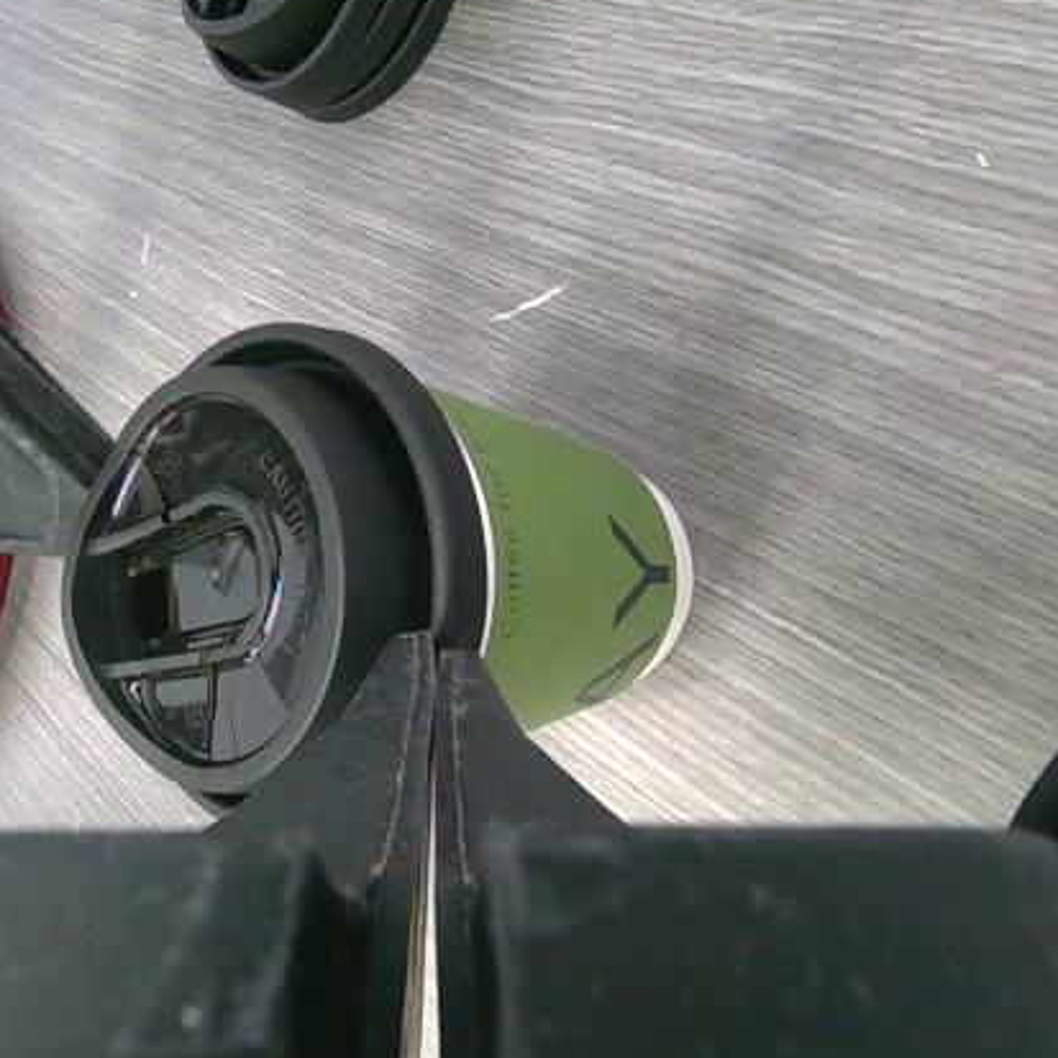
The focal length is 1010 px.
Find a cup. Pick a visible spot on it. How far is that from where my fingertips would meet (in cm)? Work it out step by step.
Where the fingertips would meet: pixel (433, 676), depth ≈ 14.9 cm
Cup: pixel (303, 505), depth ≈ 15.3 cm
Forward = object depth - fingertip depth = 15.3 - 14.9 = 0.4 cm
Right of the fingertips ≈ -2.0 cm
Down from the fingertips ≈ -2.5 cm
Total distance = √(forward² + right² + down²) = √(0.4² + (-2.0)² + (-2.5)²) = 3.2 cm
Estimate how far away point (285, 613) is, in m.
0.153
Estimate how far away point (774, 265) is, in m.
0.230
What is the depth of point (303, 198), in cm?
33.1
